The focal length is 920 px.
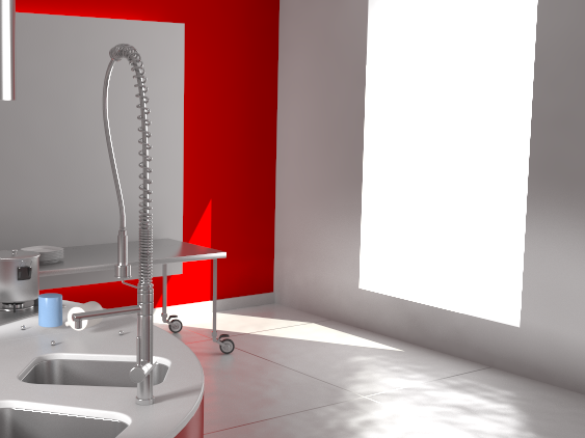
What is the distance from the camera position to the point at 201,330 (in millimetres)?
6664

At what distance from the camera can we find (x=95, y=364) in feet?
9.14

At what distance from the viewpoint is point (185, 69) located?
6.87 metres

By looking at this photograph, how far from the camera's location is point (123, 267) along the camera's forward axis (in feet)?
7.83

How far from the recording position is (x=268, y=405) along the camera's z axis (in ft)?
16.7

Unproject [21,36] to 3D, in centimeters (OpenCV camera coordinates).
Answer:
(-171, -116, 570)

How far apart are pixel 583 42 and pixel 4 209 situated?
3609mm

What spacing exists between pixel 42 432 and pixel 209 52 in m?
5.01

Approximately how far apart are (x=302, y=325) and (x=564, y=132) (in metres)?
2.44

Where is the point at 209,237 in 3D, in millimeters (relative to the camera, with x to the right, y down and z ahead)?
(-651, 142, 7180)

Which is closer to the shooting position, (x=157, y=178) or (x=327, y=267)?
(x=157, y=178)

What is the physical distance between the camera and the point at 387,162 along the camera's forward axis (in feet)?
22.7

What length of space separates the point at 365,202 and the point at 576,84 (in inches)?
74.2

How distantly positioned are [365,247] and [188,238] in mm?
1344

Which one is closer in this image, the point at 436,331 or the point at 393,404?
the point at 393,404

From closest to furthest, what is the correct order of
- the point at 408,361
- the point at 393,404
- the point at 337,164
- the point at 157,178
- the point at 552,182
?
the point at 393,404
the point at 552,182
the point at 408,361
the point at 157,178
the point at 337,164

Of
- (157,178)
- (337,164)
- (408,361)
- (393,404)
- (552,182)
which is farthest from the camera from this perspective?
(337,164)

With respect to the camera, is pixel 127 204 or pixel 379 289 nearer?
pixel 127 204

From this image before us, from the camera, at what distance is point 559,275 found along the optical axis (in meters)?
5.58

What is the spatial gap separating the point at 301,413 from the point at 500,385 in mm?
1345

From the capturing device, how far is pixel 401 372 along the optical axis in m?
5.81

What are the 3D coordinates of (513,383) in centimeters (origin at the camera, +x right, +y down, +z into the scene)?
(131, 98, 567)

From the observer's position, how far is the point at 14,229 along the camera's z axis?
5811 mm
